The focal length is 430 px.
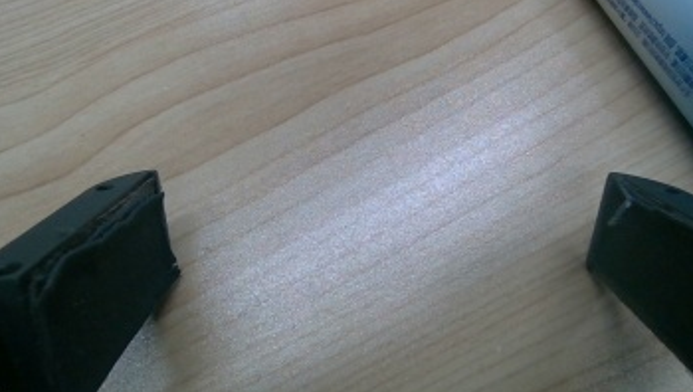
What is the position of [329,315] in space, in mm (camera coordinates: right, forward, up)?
(-4, 96, -27)

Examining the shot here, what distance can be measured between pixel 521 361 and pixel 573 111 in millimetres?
67

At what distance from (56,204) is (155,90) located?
3.8 centimetres

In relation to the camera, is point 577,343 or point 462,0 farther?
point 462,0

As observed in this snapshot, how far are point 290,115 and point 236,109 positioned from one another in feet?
0.047

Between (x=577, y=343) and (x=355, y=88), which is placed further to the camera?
(x=355, y=88)

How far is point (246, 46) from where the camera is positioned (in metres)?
0.122

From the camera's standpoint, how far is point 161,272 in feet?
0.278

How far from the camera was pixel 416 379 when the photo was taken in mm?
91

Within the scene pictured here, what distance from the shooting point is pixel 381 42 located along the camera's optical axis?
12.3 cm

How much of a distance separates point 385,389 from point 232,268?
43mm

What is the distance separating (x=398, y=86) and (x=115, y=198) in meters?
0.076

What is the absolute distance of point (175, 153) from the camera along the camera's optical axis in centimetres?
11.0

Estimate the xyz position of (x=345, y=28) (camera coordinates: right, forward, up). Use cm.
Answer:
(0.0, 12.5, 4.9)

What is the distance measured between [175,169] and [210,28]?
0.045 metres

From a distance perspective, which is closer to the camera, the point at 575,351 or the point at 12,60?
the point at 575,351

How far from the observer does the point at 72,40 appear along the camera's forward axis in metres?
0.123

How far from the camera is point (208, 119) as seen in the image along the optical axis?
0.372 feet

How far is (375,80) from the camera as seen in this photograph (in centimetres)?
11.8

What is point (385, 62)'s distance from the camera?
4.74 inches

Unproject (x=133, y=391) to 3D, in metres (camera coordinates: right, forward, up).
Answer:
(-0.045, 0.091, -0.041)
